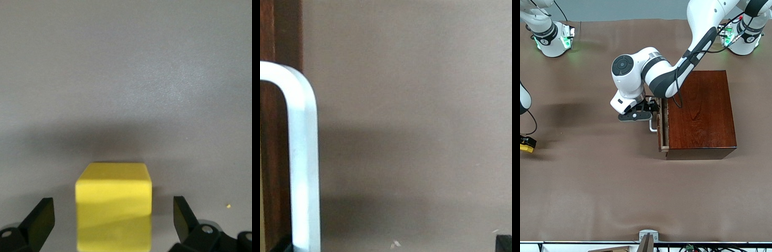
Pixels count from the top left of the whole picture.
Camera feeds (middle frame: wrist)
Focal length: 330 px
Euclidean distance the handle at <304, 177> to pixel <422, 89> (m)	0.16
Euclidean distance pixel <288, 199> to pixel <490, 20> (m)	0.20
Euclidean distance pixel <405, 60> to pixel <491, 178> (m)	0.12
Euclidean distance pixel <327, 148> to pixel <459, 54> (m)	0.14
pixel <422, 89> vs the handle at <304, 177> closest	handle at <304, 177>
